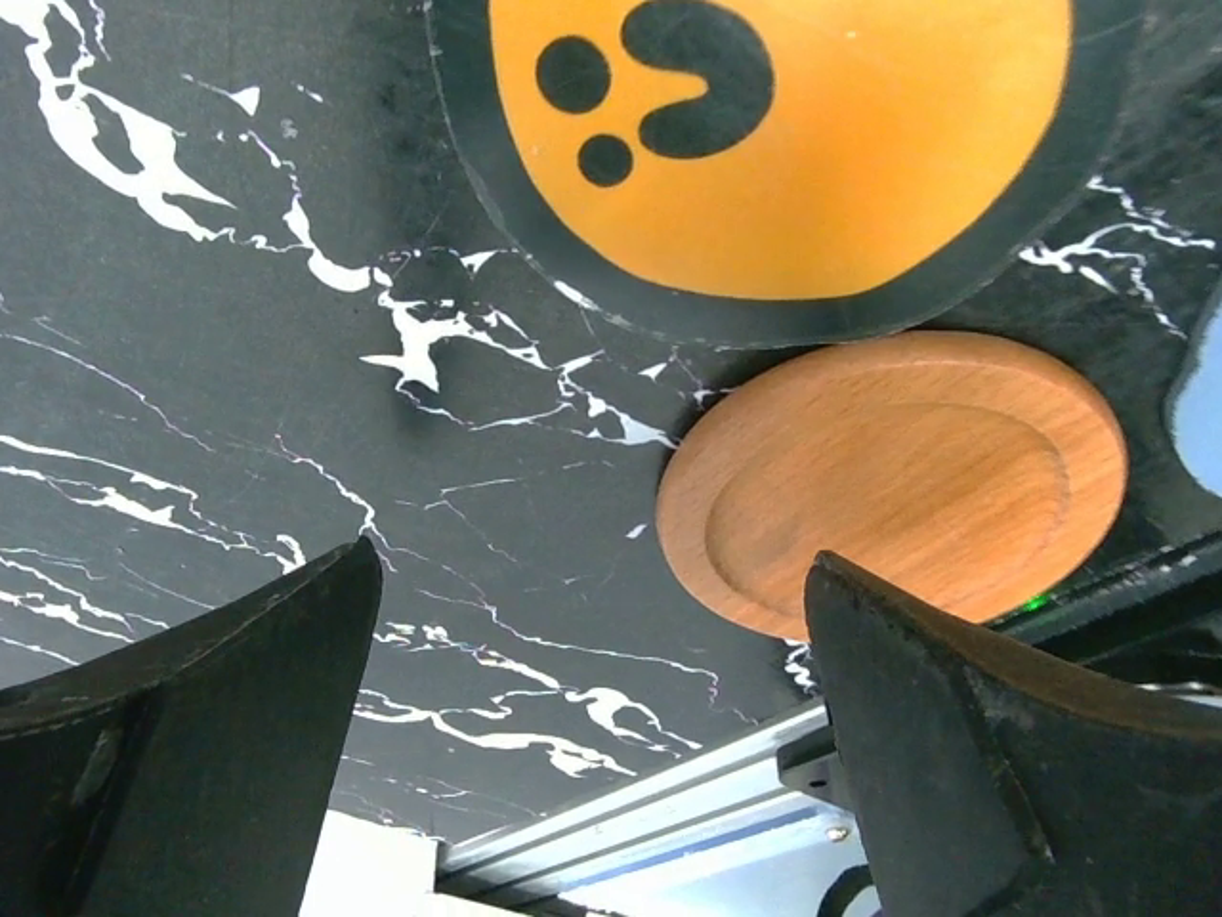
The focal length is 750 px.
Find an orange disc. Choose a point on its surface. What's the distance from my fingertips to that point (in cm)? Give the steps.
Where the fingertips would meet: at (587, 559), depth ≈ 14.9 cm
Orange disc: at (951, 459), depth ≈ 13.9 cm
Ahead = object depth - fingertip depth = 13.9 - 14.9 = -1.0 cm
Right of the fingertips ≈ 6.8 cm
Down from the fingertips ≈ -2.0 cm
Total distance = √(ahead² + right² + down²) = √((-1.0)² + 6.8² + (-2.0)²) = 7.2 cm
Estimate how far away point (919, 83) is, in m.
0.096
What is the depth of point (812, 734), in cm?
24.5
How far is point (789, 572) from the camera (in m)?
0.165
